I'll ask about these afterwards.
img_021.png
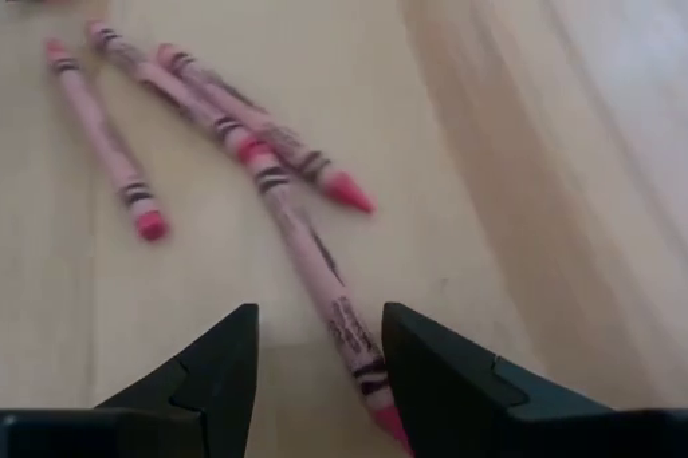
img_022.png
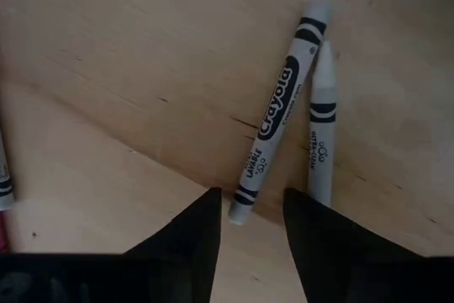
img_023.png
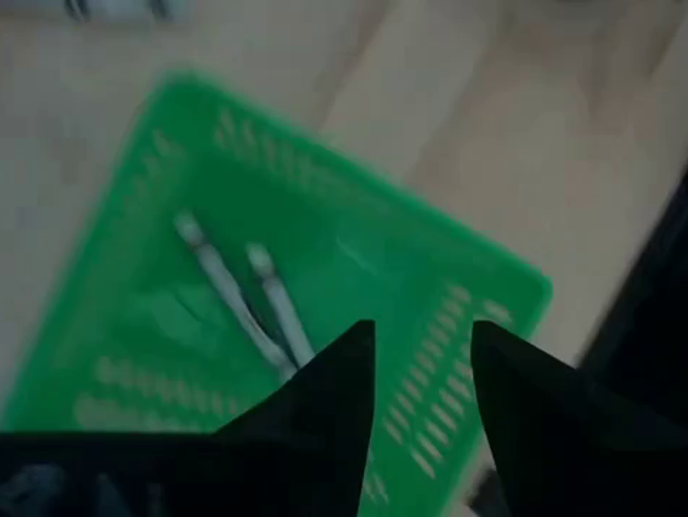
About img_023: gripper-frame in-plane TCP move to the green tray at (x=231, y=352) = 0.074 m to the left and 0.045 m down
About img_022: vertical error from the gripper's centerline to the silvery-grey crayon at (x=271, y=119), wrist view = 0.035 m up
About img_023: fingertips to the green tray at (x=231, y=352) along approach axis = 0.071 m
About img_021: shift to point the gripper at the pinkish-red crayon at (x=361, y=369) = 0.009 m to the right and 0.010 m down
